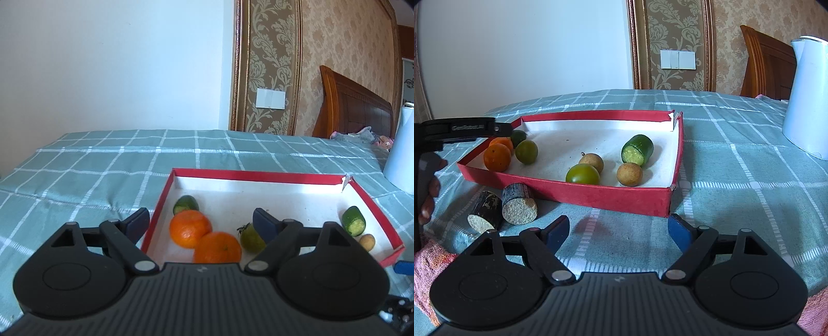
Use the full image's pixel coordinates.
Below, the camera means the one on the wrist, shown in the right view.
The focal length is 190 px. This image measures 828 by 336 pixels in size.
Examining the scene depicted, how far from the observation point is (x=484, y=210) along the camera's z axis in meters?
0.147

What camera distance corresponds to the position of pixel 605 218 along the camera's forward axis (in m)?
0.172

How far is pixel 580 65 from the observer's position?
783 millimetres

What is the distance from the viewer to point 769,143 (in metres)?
0.262

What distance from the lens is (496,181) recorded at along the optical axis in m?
0.203

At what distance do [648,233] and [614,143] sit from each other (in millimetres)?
165

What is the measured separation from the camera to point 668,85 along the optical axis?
2.623 feet

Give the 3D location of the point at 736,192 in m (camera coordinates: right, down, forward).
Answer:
(0.126, 0.023, 0.181)

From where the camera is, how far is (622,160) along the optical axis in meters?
0.232

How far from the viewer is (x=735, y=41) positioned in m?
0.717

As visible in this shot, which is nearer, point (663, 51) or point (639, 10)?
point (639, 10)

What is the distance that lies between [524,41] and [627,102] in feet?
2.191

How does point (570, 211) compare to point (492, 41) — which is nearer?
point (570, 211)

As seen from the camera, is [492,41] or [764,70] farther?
[764,70]

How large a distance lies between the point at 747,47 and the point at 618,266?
1.150 m

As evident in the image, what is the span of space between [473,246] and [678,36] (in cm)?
93.7

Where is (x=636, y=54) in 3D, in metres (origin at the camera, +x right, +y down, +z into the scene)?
(0.071, -0.493, 0.701)

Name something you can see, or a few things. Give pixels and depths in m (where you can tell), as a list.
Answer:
- white floor [558, 148]: 0.287 m
- white kettle [804, 98]
